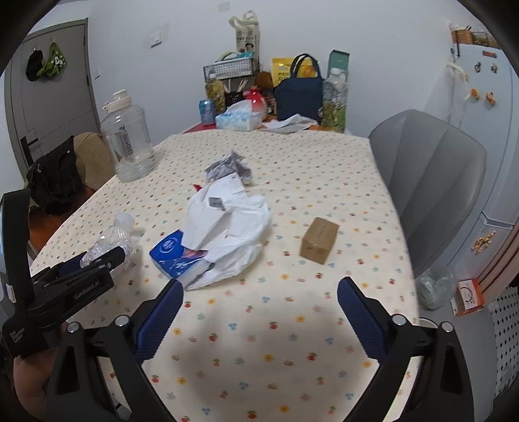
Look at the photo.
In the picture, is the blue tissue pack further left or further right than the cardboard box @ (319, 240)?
Left.
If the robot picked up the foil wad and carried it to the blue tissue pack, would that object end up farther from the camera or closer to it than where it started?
Closer.
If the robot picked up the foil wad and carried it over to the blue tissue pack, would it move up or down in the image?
Down.
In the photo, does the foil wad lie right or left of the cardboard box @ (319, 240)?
Left.
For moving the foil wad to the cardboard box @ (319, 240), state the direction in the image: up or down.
Down.
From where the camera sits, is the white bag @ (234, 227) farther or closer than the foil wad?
Closer.
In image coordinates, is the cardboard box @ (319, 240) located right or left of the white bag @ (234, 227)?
Right.
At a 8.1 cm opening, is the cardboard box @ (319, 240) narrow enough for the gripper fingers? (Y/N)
Y.
